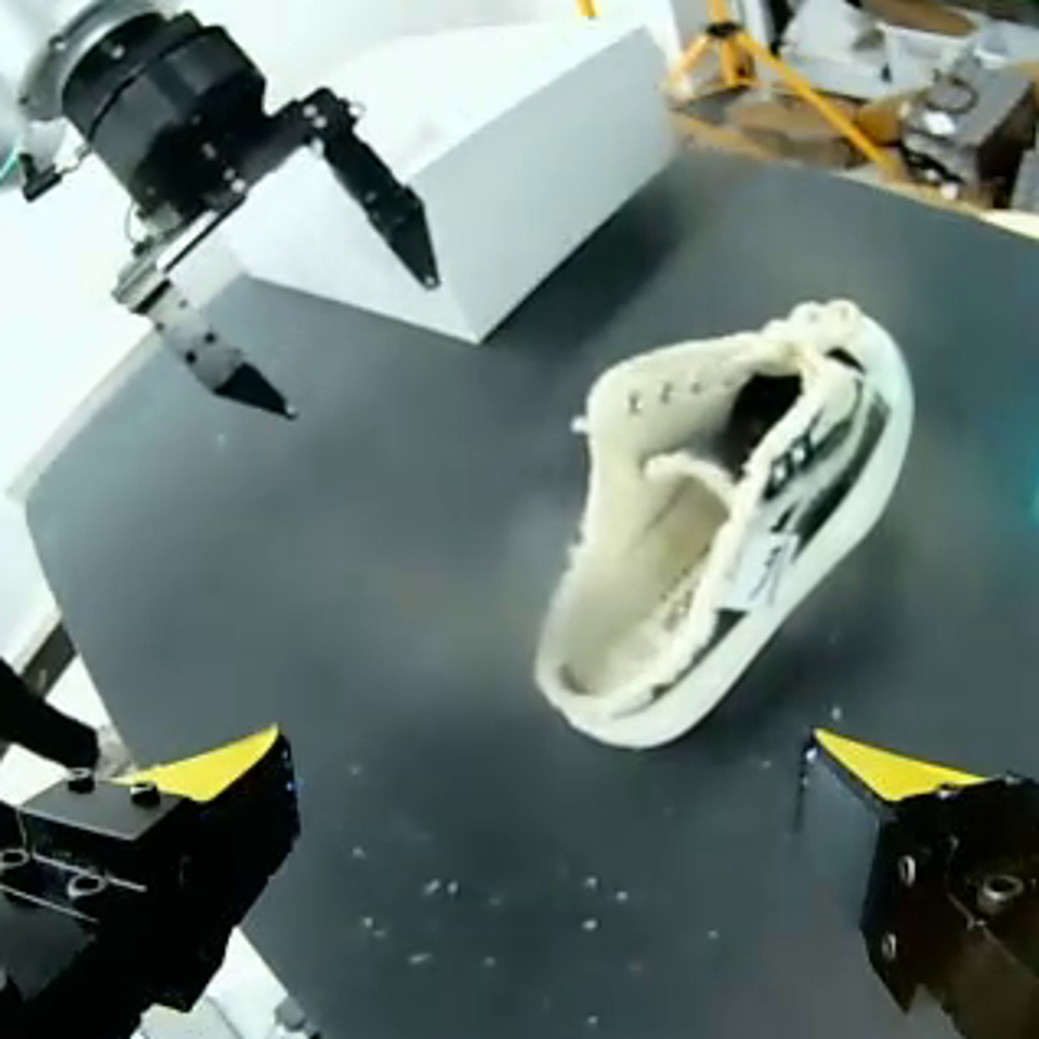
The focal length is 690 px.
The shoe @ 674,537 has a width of 125 millimeters.
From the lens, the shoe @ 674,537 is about 310 millimeters away.
